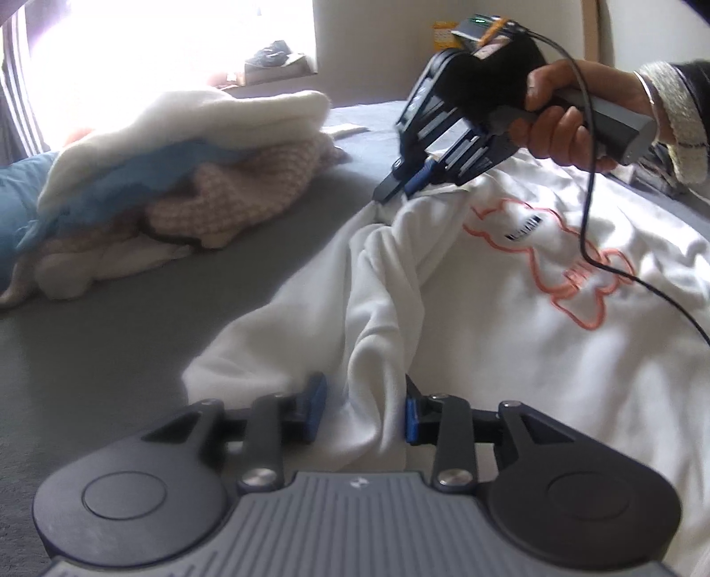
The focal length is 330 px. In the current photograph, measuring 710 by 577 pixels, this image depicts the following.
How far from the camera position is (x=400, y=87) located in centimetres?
168.5

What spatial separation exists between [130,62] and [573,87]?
8.125 feet

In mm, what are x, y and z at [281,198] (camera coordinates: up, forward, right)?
(107, 324, -80)

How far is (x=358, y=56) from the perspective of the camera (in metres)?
1.499

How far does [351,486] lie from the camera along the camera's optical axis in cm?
6.1

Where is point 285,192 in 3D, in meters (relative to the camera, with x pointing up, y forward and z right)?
(0.115, 0.328, -0.076)

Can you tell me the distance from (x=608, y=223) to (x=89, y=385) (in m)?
0.507

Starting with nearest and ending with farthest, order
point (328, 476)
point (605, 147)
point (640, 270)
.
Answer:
1. point (328, 476)
2. point (605, 147)
3. point (640, 270)

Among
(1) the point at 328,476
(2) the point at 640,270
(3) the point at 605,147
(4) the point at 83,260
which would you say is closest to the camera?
(1) the point at 328,476

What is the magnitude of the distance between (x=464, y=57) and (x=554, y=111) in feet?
0.249

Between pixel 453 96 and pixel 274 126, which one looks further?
pixel 274 126

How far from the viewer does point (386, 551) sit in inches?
1.70

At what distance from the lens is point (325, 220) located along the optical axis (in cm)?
33.1

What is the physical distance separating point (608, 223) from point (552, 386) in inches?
9.23

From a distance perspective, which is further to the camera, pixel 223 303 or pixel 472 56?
pixel 223 303

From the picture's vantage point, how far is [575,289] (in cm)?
21.5

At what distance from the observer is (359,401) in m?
0.135

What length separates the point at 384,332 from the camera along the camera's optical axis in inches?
5.91

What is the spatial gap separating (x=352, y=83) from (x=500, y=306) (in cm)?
187.0

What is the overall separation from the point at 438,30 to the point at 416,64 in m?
0.285

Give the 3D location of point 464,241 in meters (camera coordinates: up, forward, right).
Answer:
(0.051, 0.266, 0.090)

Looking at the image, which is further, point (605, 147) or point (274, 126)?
point (274, 126)

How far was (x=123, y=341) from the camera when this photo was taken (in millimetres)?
217
